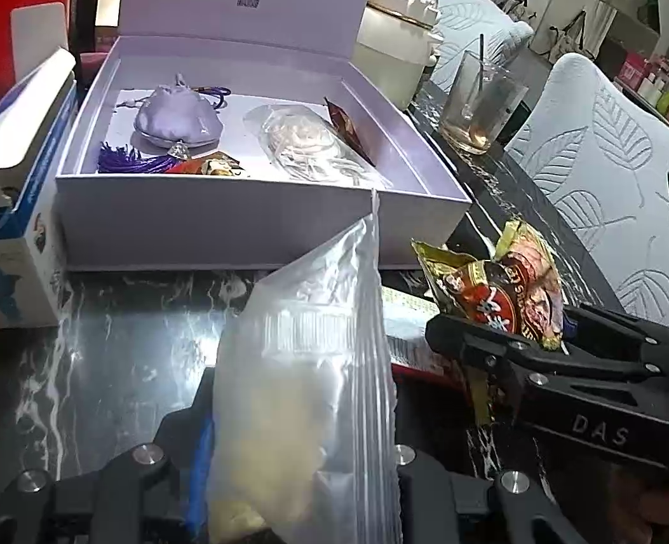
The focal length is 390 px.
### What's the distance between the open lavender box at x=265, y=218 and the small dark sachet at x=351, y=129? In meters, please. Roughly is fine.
0.15 meters

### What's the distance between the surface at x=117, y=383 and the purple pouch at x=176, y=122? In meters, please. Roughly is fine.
0.18 meters

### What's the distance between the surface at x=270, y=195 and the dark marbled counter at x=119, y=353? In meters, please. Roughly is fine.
0.10 meters

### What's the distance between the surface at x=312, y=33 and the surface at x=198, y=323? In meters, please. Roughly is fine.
0.29 meters

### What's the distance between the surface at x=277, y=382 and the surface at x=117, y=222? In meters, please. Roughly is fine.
0.12 meters

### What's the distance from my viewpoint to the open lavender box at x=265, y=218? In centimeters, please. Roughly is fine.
18 centimeters

